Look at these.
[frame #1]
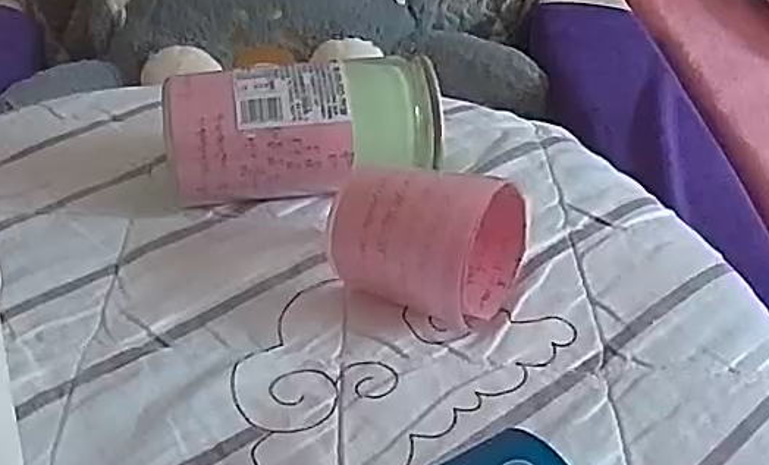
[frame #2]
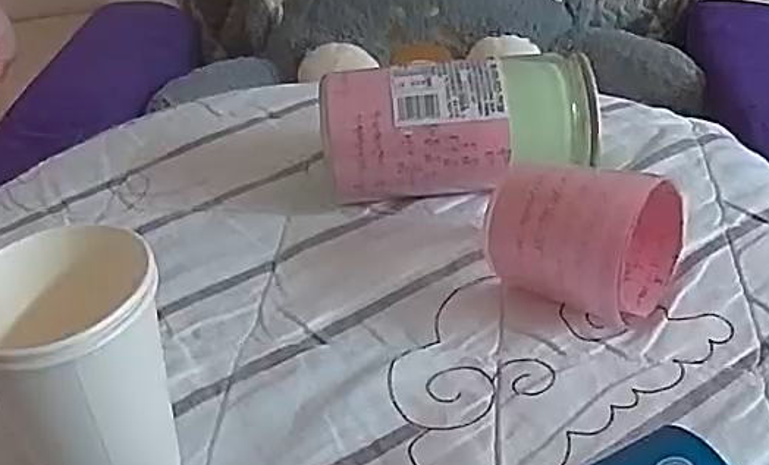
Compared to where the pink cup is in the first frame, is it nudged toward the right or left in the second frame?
right
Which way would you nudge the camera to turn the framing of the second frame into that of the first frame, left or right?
right
